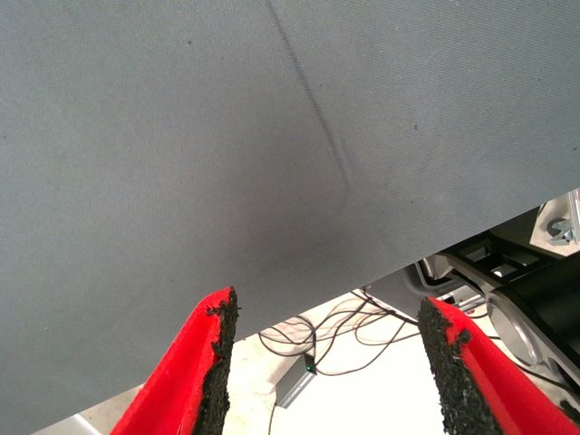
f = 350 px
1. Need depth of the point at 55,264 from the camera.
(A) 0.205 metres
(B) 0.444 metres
(A) 0.205 metres
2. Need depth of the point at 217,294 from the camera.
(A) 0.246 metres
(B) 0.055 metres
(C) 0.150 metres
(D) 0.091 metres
(D) 0.091 metres
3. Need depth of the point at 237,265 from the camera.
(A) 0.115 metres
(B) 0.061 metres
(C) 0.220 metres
(C) 0.220 metres
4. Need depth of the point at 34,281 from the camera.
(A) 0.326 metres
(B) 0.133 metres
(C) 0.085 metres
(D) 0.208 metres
(D) 0.208 metres
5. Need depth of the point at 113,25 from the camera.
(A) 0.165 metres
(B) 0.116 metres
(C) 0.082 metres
(A) 0.165 metres
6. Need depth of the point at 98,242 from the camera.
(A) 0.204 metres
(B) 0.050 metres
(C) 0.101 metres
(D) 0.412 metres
(A) 0.204 metres
